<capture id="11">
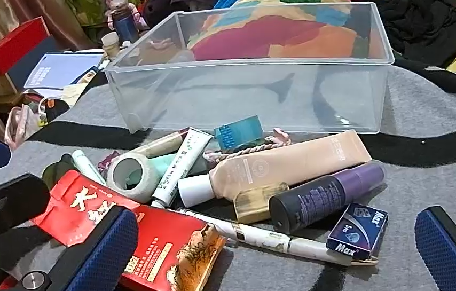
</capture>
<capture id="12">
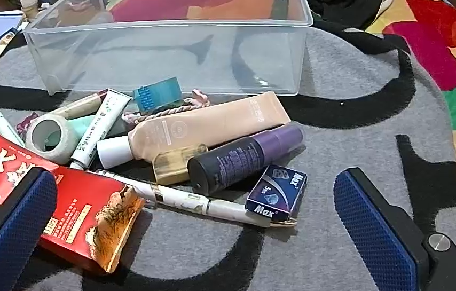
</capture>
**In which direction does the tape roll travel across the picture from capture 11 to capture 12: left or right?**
left

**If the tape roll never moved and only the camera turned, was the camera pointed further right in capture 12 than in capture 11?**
yes

